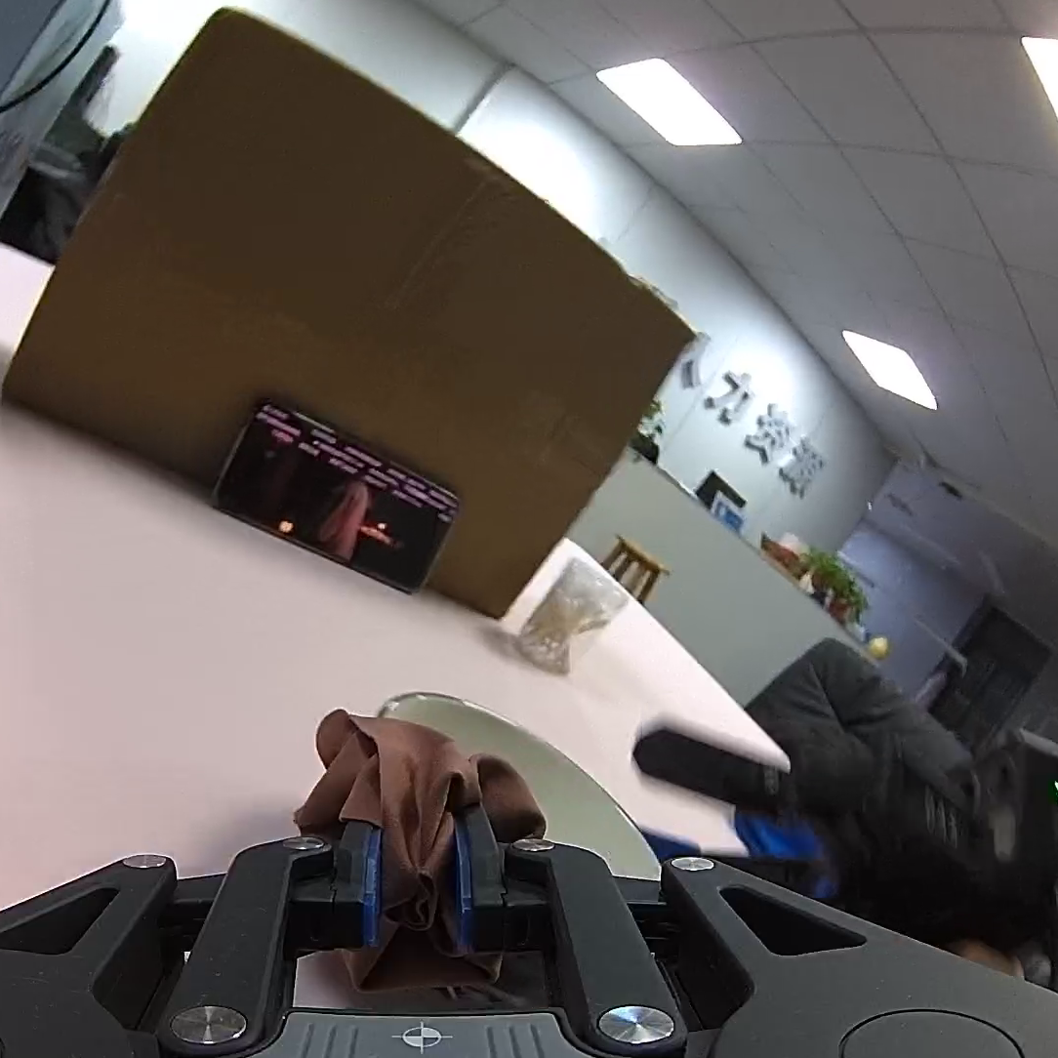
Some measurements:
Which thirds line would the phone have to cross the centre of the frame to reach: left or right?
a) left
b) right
b

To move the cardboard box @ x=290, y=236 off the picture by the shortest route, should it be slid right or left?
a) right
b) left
b

